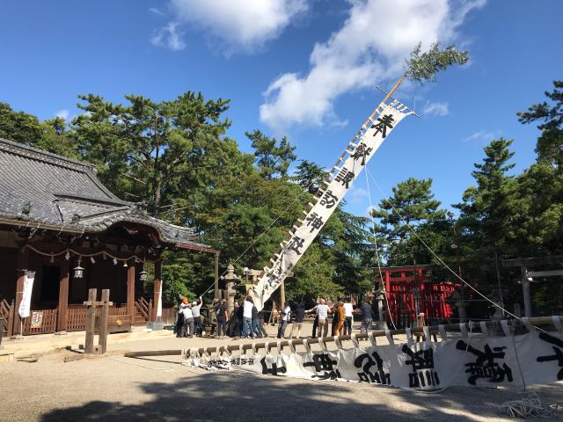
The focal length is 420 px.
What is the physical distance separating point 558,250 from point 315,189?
22.3 meters

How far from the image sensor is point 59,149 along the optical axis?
31.9 m

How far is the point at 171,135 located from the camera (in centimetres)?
2986

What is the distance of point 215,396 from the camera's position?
21.0ft

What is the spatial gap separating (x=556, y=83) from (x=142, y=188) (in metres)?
28.3

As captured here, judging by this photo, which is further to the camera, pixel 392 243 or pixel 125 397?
pixel 392 243

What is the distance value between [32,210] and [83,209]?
2.40 m

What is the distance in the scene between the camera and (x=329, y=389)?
21.8 ft

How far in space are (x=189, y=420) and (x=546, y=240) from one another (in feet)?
50.6

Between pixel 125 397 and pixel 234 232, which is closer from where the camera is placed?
pixel 125 397

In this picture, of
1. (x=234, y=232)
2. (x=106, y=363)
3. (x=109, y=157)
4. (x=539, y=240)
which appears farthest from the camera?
(x=109, y=157)

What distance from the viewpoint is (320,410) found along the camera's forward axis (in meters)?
5.53

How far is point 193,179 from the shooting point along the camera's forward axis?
106ft

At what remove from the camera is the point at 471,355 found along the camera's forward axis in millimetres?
5738

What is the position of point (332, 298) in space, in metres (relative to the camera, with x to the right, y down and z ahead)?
(3.21, 5.46, 26.48)

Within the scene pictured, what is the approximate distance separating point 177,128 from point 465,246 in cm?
2161

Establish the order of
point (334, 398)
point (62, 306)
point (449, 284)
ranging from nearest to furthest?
point (334, 398)
point (62, 306)
point (449, 284)

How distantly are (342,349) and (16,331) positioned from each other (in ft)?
32.9

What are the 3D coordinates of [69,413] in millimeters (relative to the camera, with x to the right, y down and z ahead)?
(-2734, 2621, 5488)

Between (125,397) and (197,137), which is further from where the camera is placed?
(197,137)

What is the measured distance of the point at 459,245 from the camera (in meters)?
20.2

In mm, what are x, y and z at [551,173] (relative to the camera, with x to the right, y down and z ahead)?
(9787, -1357, 15414)

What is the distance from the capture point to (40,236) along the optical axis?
44.4ft
